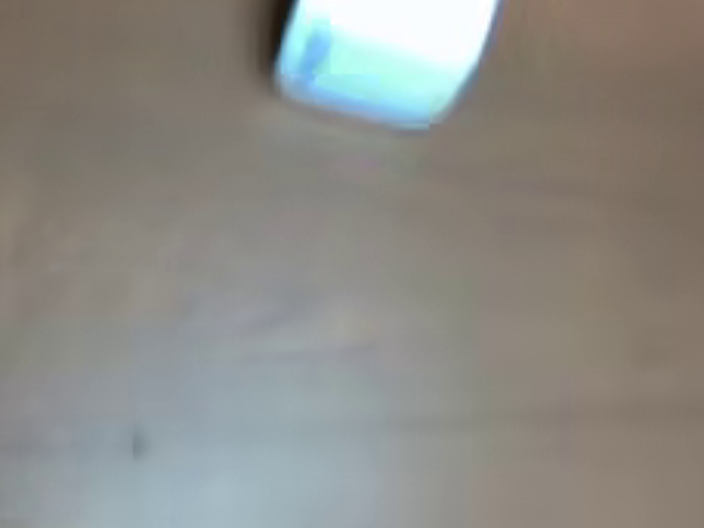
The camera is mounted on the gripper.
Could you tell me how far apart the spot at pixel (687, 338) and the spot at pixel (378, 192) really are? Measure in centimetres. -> 17.5 cm
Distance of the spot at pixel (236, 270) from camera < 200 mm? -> no
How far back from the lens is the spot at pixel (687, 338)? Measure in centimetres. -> 54.3 cm
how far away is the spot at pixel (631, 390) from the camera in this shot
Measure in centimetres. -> 52.1 cm
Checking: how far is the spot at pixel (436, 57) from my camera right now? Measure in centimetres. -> 48.5 cm
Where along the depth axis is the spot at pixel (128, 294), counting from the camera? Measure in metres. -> 0.453 m
